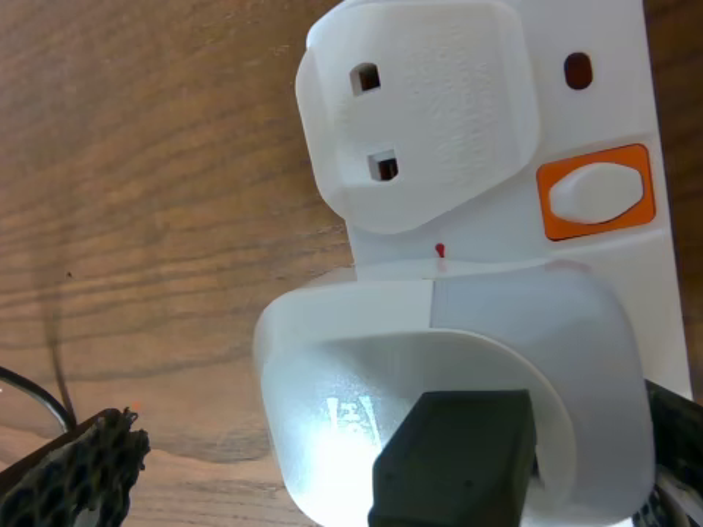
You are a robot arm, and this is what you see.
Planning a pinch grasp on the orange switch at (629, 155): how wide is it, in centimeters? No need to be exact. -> around 2cm
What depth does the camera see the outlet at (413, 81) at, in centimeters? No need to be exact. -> around 10cm
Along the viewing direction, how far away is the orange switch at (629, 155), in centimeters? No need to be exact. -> around 9cm
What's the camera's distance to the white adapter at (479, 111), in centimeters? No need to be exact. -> around 9cm
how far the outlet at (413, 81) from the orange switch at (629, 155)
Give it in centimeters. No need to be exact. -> around 4cm
